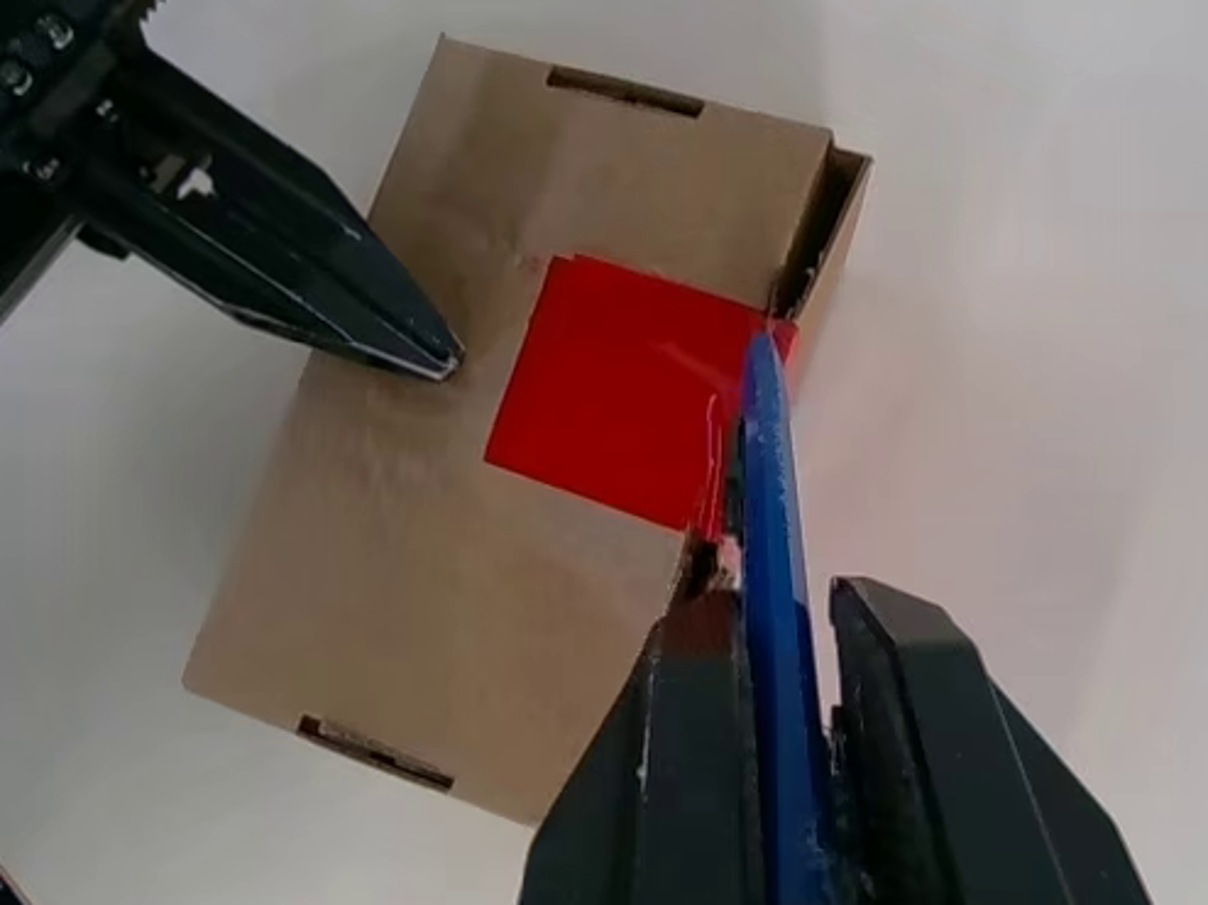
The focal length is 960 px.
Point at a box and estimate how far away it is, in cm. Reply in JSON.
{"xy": [451, 573], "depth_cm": 18.3}
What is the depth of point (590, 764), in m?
0.070
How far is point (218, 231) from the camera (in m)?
0.171
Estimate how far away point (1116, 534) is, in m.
0.238
